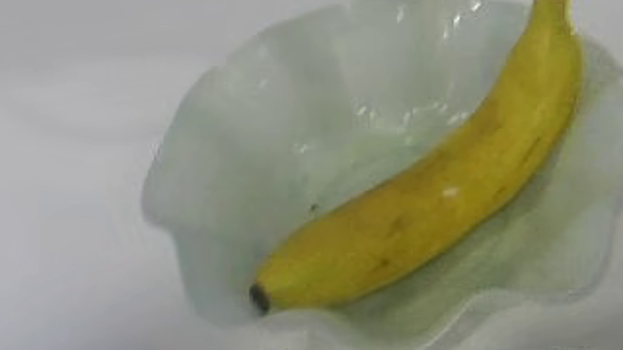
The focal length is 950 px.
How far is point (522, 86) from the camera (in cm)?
43.9
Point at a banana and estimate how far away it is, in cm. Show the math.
Position in the image: (398, 226)
Opposite edges: (317, 306), (574, 29)
Apparent size = √((574 − 317)² + (306 − 29)²) = 378 px
Actual size ≈ 17.2 cm
Distance from the camera = focal length × actual size ÷ apparent size = 950 × 17.2 ÷ 378 = 43.2 cm
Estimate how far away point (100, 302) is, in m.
0.452
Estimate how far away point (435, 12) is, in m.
0.492
